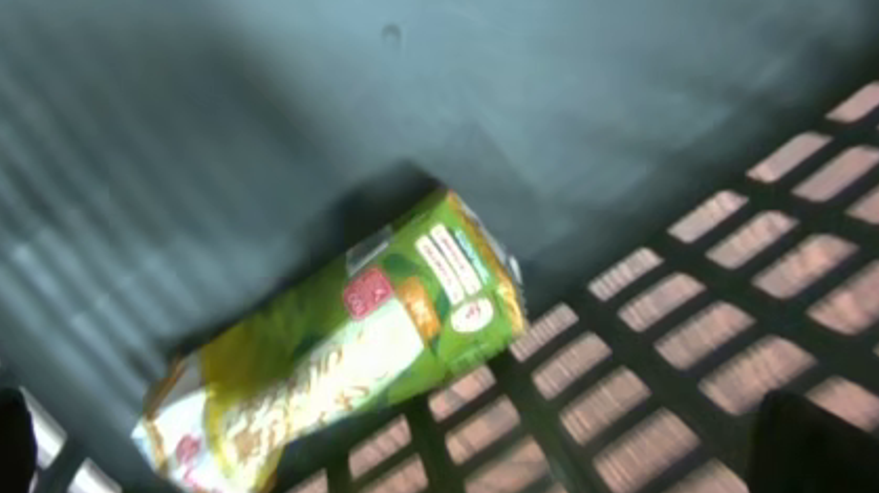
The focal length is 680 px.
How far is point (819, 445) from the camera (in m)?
0.07
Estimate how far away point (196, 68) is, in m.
0.24
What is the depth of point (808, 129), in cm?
24.9
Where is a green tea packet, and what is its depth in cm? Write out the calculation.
Location: (403, 313)
Opposite edges: (163, 475), (500, 247)
Size in pixels = sqrt((500 - 163)**2 + (475 - 247)**2) = 407 px
Physical size ~ 12.9 cm
Distance = focal length * physical size / size in pixels = 680 * 12.9 / 407 = 21.6 cm
